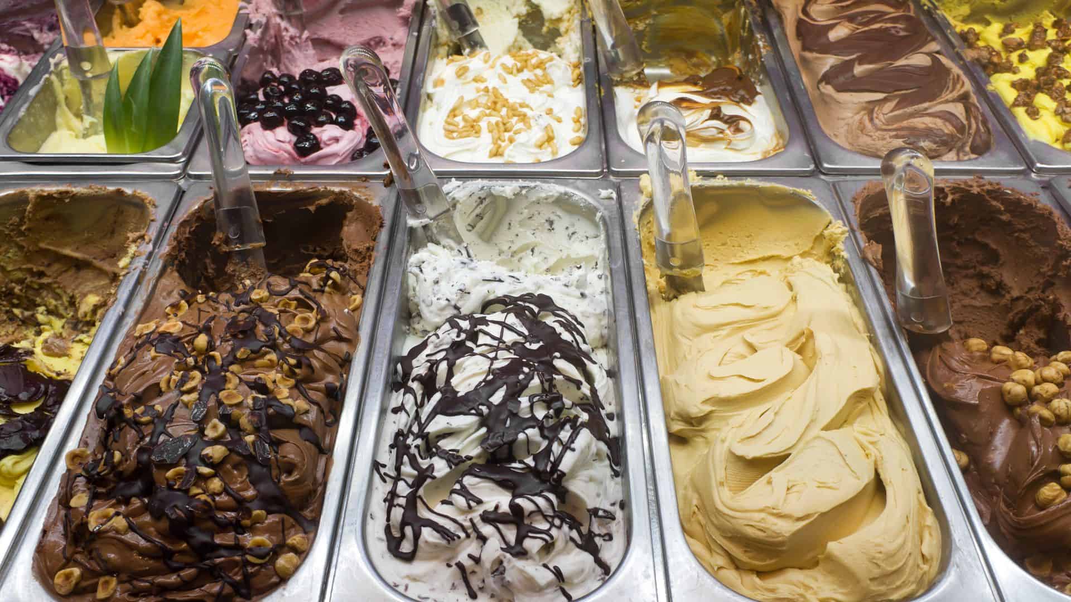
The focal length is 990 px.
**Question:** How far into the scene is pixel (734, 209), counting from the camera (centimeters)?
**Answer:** 78.9 centimeters, roughly.

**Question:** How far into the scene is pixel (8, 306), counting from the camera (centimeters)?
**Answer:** 78.2 centimeters, roughly.

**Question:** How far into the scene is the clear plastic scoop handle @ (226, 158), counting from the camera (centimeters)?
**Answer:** 67.5 centimeters, roughly.

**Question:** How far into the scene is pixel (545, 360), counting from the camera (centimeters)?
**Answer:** 61.8 centimeters, roughly.

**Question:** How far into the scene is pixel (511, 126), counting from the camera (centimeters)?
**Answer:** 87.1 centimeters, roughly.

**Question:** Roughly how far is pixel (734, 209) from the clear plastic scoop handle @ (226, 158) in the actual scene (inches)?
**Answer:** Straight line: 15.2 inches.

